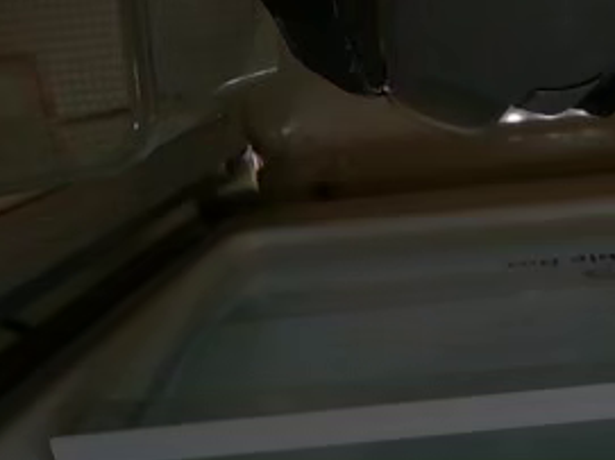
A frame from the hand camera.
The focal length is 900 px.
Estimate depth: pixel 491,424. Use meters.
~0.251 m
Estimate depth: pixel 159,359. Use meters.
~0.356 m
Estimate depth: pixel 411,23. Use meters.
~0.089 m
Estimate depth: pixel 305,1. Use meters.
~0.079 m
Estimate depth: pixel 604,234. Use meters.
~0.423 m
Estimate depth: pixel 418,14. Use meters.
~0.088 m
